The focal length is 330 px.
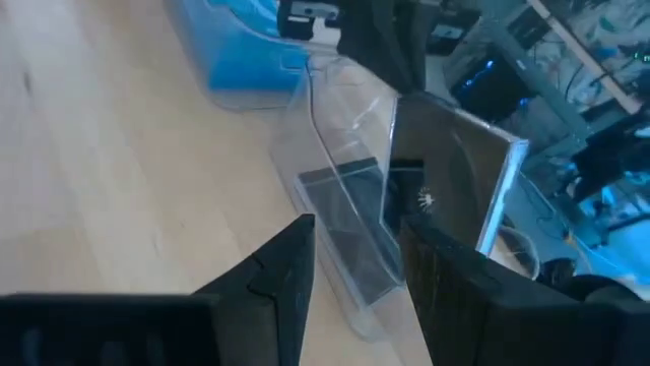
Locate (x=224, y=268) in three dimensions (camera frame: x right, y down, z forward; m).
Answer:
(-0.080, 0.068, 0.261)

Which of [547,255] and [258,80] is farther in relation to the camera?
[547,255]

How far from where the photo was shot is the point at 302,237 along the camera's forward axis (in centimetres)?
9.0

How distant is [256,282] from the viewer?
65mm

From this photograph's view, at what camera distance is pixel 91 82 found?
0.288m

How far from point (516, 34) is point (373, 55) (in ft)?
10.271

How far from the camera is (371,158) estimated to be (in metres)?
0.429

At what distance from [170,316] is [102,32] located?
38.8 centimetres

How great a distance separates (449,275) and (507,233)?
1.620 feet

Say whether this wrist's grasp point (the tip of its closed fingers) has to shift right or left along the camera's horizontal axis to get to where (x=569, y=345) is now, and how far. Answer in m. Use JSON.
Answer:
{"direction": "right", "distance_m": 0.020}

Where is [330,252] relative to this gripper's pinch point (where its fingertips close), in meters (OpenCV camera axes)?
(-0.006, 0.049, 0.211)

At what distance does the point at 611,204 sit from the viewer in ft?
8.955

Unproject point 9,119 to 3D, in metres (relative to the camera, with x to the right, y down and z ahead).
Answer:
(-0.232, -0.047, 0.239)

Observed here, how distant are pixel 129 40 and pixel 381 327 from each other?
14.87 inches

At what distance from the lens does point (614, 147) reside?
2.613 meters

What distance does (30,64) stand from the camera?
0.269 meters

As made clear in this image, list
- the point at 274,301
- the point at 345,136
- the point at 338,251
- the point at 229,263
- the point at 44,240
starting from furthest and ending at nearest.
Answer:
the point at 345,136
the point at 338,251
the point at 229,263
the point at 44,240
the point at 274,301

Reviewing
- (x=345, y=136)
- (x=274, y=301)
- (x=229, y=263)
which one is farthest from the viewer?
(x=345, y=136)

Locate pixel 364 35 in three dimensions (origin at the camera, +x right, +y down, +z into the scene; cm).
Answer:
(3.2, -12.5, 27.7)

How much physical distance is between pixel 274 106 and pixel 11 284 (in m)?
0.279

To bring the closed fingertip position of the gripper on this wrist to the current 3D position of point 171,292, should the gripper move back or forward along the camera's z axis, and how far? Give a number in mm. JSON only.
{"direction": "forward", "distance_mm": 123}

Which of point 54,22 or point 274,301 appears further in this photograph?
point 54,22

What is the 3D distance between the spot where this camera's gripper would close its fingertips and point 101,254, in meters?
0.202

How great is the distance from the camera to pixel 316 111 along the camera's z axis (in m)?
0.427

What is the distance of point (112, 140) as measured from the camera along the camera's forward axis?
27.0 cm

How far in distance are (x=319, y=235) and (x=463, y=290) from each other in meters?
0.262

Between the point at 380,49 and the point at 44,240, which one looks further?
the point at 380,49
